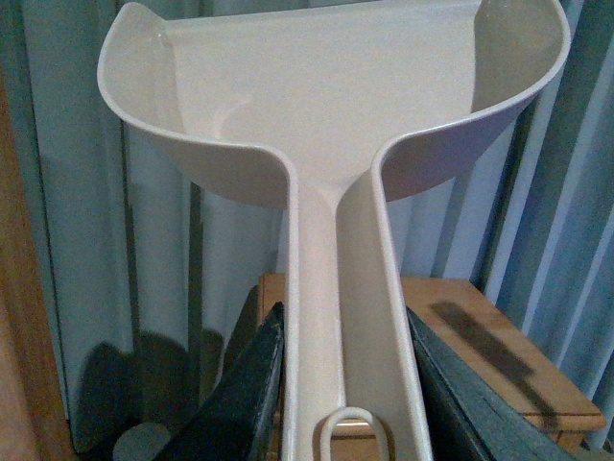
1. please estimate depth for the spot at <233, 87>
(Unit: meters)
0.223m
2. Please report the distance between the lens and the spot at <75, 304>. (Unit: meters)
0.772m
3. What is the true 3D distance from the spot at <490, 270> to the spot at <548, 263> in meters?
0.127m
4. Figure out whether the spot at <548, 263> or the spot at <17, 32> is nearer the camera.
the spot at <17, 32>
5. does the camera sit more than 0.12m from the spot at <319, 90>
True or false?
true
